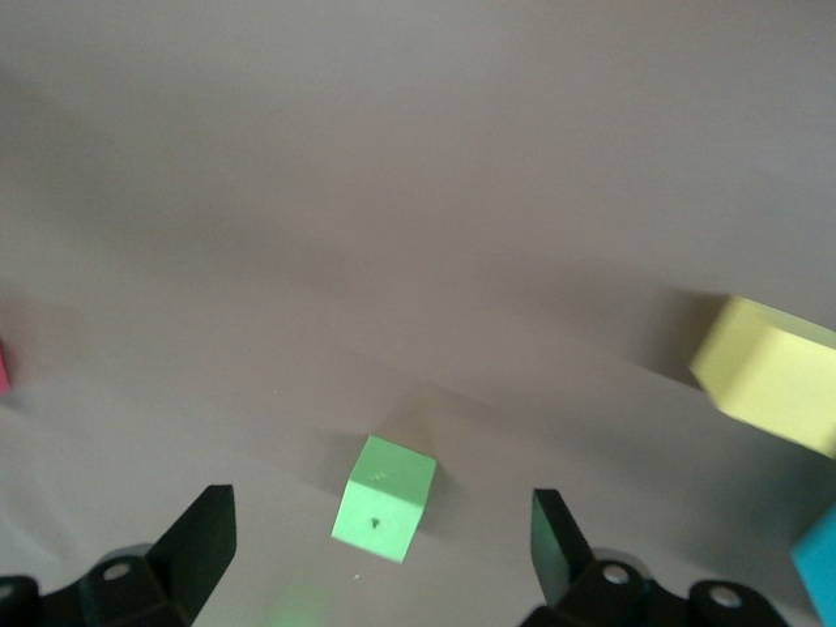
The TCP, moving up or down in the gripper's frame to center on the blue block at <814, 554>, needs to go 5.4 inches down.
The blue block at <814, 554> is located 14.9 inches from the end effector's fingertips.
